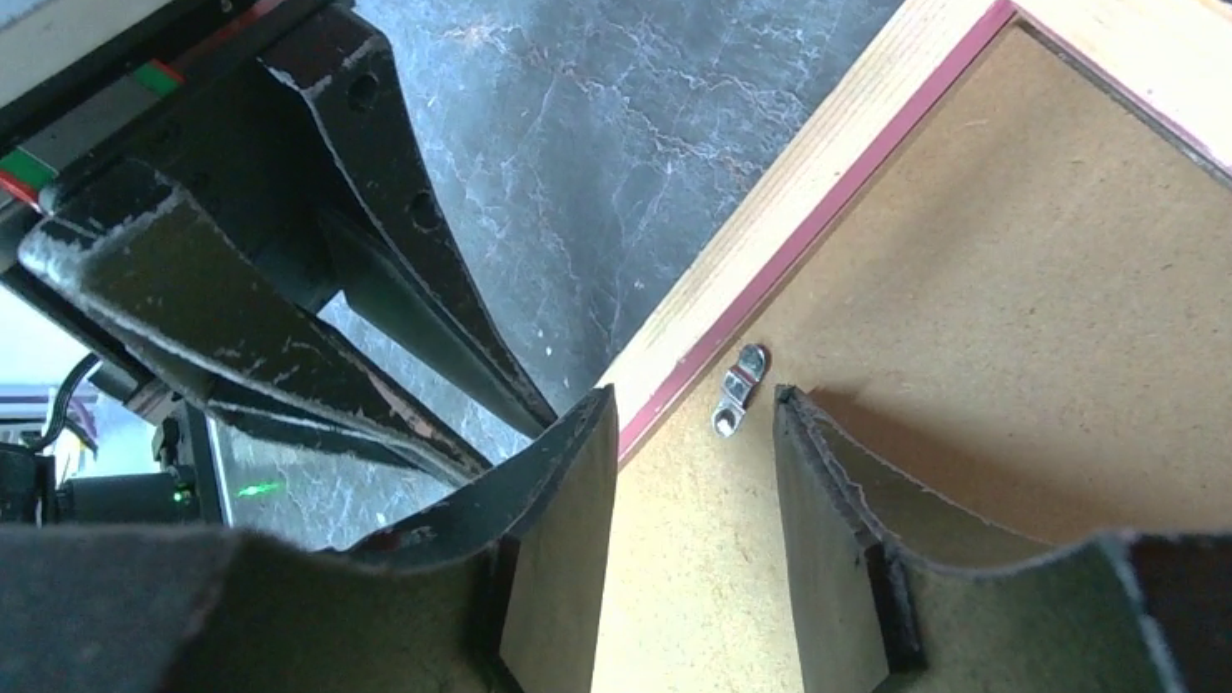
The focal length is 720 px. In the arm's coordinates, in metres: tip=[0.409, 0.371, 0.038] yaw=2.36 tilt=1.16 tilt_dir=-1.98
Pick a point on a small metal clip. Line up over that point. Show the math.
Small metal clip: at (748, 372)
Going straight down, the gripper lands at: (745, 403)
Offset right in the picture ≈ 0.001 m
Offset up in the picture ≈ 0.007 m
Picture right, in the arm's axes = (cos(yaw), sin(yaw)) = (cos(2.36), sin(2.36)) = (-0.710, 0.704)
Picture up, in the arm's axes = (-sin(yaw), cos(yaw)) = (-0.704, -0.710)
Move = offset right × picture right + offset up × picture up = 0.001 × (-0.710, 0.704) + 0.007 × (-0.704, -0.710) = (-0.006, -0.004) m
Goal = tip + move = (0.409, 0.371) + (-0.006, -0.004) = (0.403, 0.367) m
Length of the move = √((-0.006)² + (-0.004)²) = 0.007 m
Lined up before the move (within 0.02 m)? 0.007 < 0.02, so yes
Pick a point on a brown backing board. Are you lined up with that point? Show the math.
Brown backing board: at (1051, 322)
Going straight down, the gripper lands at: (745, 403)
Offset right in the picture ≈ 0.066 m
Offset up in the picture ≈ 0.013 m
Picture right, in the arm's axes = (cos(yaw), sin(yaw)) = (cos(2.36), sin(2.36)) = (-0.710, 0.704)
Picture up, in the arm's axes = (-sin(yaw), cos(yaw)) = (-0.704, -0.710)
Move = offset right × picture right + offset up × picture up = 0.066 × (-0.710, 0.704) + 0.013 × (-0.704, -0.710) = (-0.056, 0.037) m
Goal = tip + move = (0.409, 0.371) + (-0.056, 0.037) = (0.353, 0.408) m
Length of the move = √((-0.056)² + 0.037²) = 0.067 m
Lined up (within 0.02 m)? 0.067 ≥ 0.02, so no
